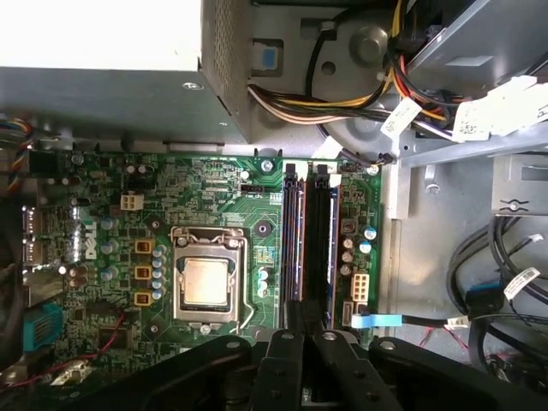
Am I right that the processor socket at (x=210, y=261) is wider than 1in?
Yes
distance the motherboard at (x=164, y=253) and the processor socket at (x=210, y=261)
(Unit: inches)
1.3
